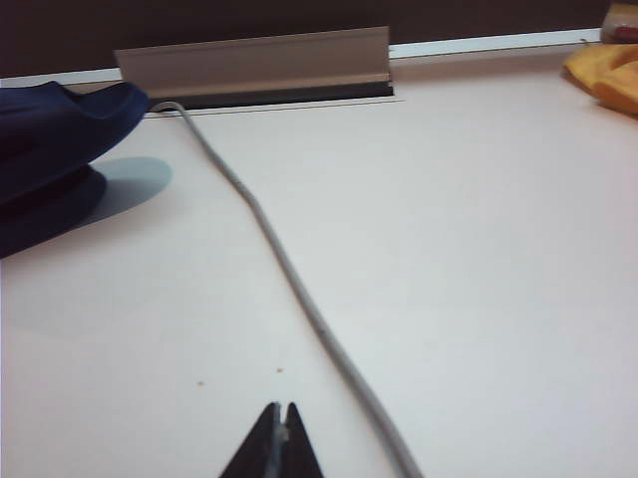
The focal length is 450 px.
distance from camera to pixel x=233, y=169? 42.4 cm, roughly.
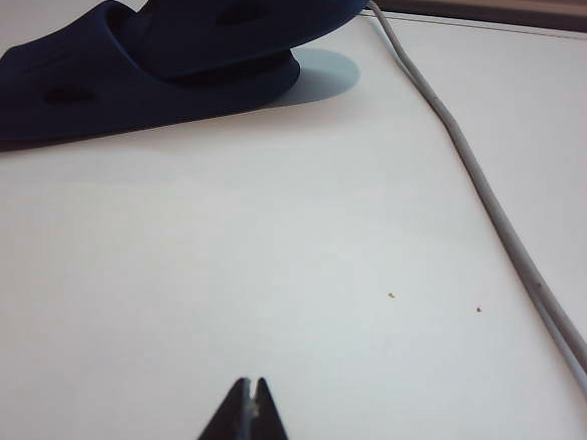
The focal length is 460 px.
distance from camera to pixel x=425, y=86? 38.3 cm, roughly.
